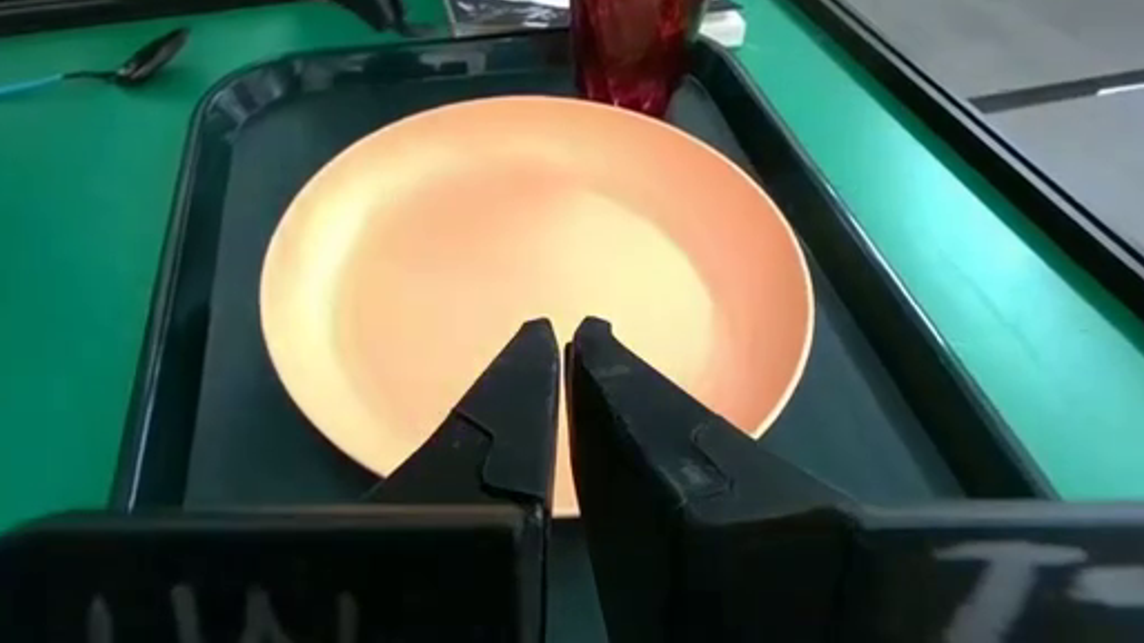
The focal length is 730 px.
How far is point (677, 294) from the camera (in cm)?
34.1
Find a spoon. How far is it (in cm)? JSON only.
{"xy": [150, 56], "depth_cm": 49.6}
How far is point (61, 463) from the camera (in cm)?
29.2
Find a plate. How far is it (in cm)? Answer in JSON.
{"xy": [521, 208], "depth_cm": 38.0}
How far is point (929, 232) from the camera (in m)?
0.379
